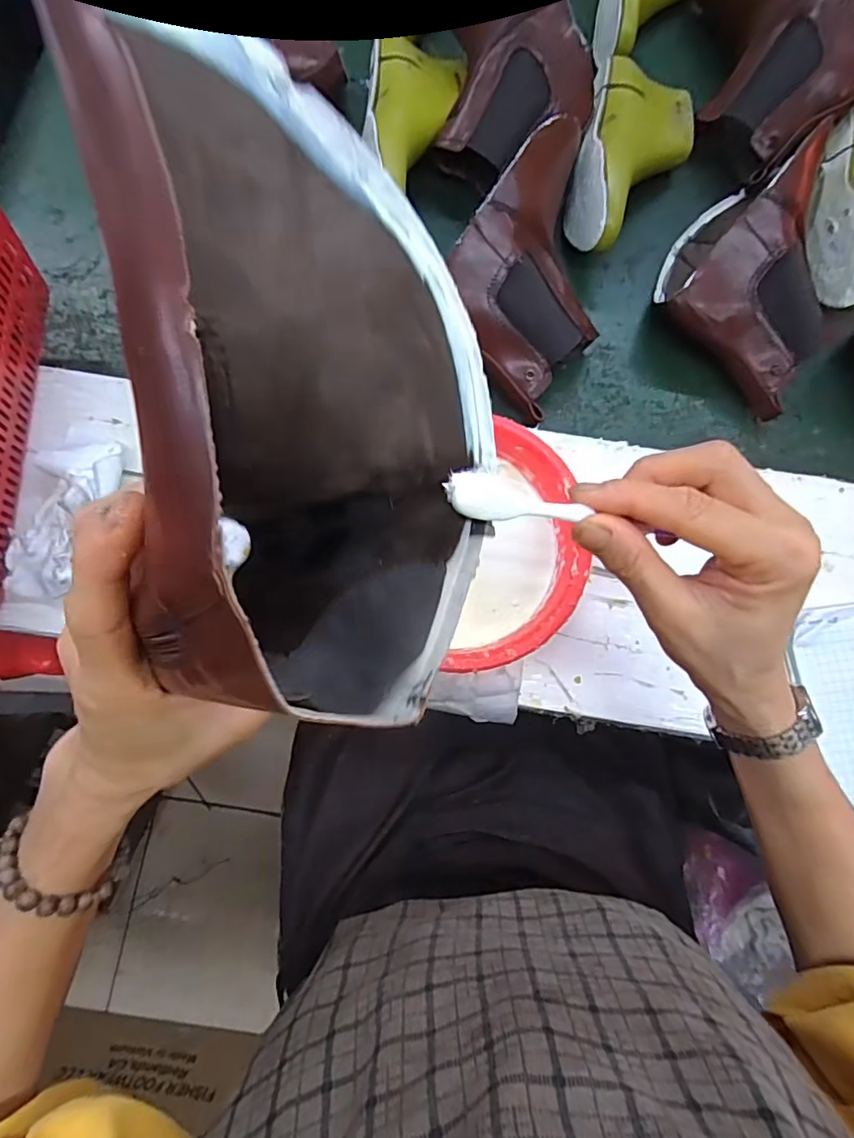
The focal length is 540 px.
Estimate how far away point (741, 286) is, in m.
0.46
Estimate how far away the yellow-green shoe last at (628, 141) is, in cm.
54.9
